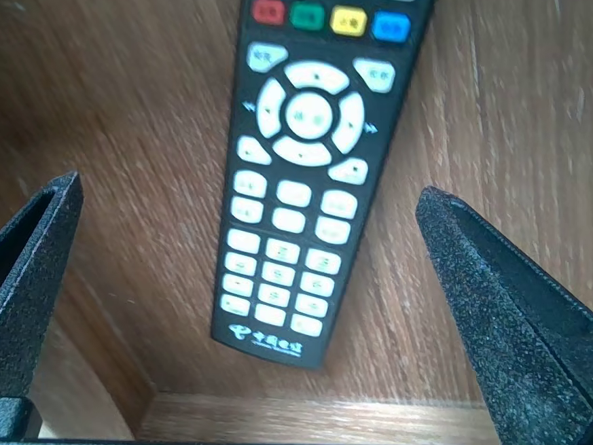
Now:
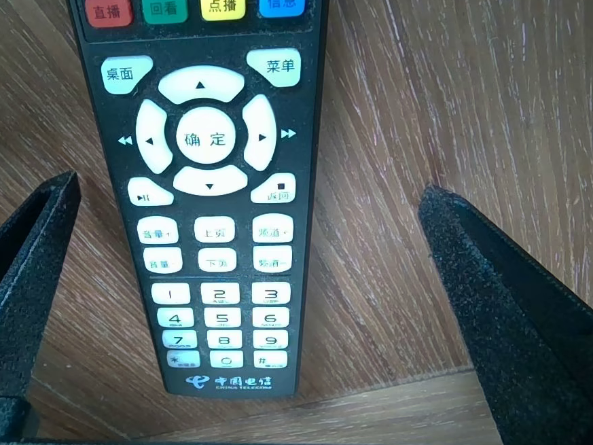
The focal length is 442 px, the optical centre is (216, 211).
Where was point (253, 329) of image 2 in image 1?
[300, 291]
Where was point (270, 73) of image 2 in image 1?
[369, 79]
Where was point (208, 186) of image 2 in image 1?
[300, 156]
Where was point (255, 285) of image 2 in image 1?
[312, 251]
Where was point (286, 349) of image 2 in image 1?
[322, 319]
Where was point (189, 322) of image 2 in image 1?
[250, 271]
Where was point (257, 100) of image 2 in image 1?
[354, 97]
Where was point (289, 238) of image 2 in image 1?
[350, 215]
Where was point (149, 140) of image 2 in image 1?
[266, 109]
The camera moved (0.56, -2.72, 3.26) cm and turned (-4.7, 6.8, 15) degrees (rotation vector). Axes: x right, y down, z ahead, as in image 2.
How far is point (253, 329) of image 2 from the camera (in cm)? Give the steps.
Same point in image 1: (300, 291)
Lens distortion: small
With the camera's turn undone = (300, 291) rotated by (4.7, -6.8, -15) degrees = (259, 236)
Disparity in y = 236 - 329 = -93 px
Pixels from centre = 236 - 211 = 25 px
Depth = (focal length * move down - pixels from centre * move ahead) / disparity = (442 * (-2.72) - 25 * 3.26) / (-93) = (-1202.24 - 81.5) / (-93) = -1283.74 / (-93) = 13.8 cm
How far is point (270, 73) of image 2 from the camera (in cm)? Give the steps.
Same point in image 1: (369, 79)
Lens distortion: small
With the camera's turn undone = (369, 79) rotated by (4.7, -6.8, -15) degrees = (273, 14)
Disparity in y = 14 - 73 = -59 px
Pixels from centre = 14 - 211 = -197 px
Depth = (focal length * move down - pixels from centre * move ahead) / disparity = (442 * (-2.72) - (-197) * 3.26) / (-59) = (-1202.24 - (-642.22)) / (-59) = -560.02 / (-59) = 9.5 cm
